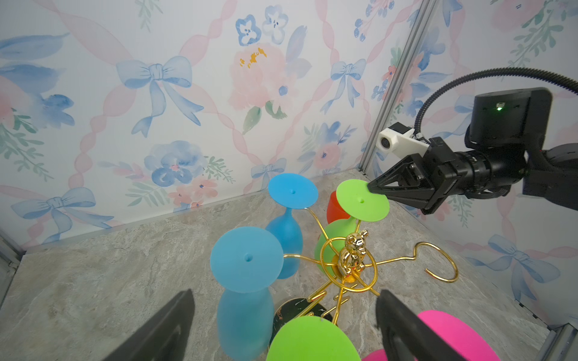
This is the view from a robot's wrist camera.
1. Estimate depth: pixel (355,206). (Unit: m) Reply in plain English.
Pixel (355,206) is at a depth of 0.287 m.
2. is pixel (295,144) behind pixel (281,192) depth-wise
Yes
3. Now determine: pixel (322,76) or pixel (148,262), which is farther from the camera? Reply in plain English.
Comparing pixel (148,262) and pixel (322,76), the more distant object is pixel (322,76).
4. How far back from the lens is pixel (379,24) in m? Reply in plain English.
The camera sees pixel (379,24) at a depth of 0.627 m.
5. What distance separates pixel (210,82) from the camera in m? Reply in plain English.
The range from the camera to pixel (210,82) is 0.504 m.
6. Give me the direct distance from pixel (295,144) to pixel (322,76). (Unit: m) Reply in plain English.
The direct distance between pixel (295,144) and pixel (322,76) works out to 0.221 m.
